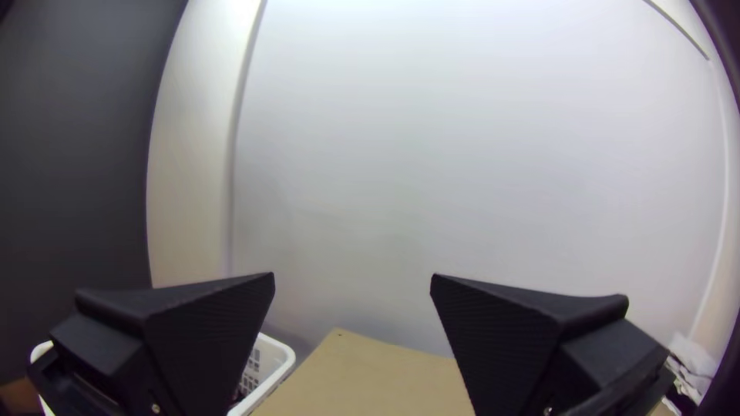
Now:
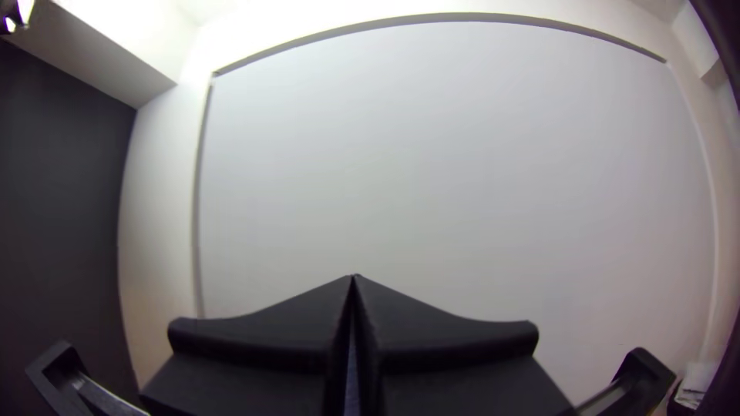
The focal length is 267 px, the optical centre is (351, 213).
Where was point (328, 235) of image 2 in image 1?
[371, 62]
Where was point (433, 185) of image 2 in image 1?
[469, 39]
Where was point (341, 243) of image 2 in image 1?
[381, 69]
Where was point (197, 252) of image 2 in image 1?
[242, 79]
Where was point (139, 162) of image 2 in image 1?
[193, 16]
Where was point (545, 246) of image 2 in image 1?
[561, 119]
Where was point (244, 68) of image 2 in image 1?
out of view
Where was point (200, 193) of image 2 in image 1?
[255, 31]
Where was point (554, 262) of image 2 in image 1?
[569, 137]
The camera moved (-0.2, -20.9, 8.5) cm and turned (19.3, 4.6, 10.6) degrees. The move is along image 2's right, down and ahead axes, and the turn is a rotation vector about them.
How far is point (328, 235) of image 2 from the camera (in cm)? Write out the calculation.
In image 1: (371, 62)
Lens distortion: too large to triangulate
Estimated depth ≈ 59.2 cm
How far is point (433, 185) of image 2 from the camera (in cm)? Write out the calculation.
In image 1: (469, 39)
Lens distortion: too large to triangulate
Estimated depth ≈ 54.7 cm
